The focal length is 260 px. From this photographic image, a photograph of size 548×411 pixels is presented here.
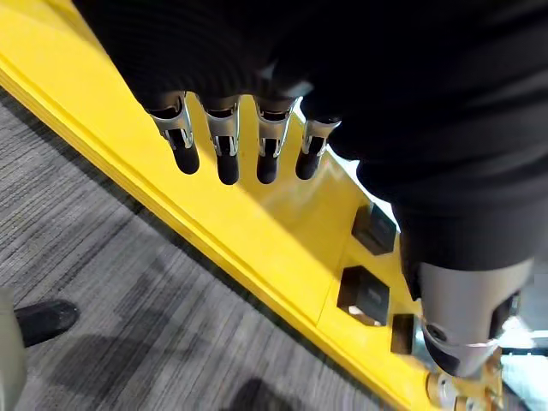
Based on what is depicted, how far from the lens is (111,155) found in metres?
0.409

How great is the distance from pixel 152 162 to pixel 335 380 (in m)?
0.735

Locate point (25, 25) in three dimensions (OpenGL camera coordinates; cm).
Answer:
(-38.1, 28.5, -37.7)

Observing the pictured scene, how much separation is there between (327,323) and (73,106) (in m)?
0.567

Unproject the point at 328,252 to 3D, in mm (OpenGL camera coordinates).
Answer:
(110, -85, -574)

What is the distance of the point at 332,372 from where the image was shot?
73.8 centimetres

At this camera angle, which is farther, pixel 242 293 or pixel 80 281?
pixel 242 293

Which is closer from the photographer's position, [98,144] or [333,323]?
[98,144]

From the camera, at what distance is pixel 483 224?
2.88 inches

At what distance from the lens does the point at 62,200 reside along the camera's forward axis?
0.515m

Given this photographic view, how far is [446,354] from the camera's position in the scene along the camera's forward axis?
122 mm

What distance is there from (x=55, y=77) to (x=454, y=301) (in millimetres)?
542

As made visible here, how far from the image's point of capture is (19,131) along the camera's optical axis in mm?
508

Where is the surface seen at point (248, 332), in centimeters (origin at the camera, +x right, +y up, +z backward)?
(-7.5, -29.3, -63.8)

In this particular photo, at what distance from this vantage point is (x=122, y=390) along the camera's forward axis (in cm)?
47.7

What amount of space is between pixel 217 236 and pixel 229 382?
363 millimetres

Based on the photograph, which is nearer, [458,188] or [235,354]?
[458,188]

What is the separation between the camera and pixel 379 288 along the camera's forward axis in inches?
22.51

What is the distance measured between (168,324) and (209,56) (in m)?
0.597

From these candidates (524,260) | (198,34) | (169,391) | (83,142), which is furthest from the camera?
(169,391)

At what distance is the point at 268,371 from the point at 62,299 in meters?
0.464

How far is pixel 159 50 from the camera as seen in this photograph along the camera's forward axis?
0.066 metres

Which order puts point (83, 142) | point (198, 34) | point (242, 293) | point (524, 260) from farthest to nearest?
point (242, 293) > point (83, 142) > point (524, 260) > point (198, 34)
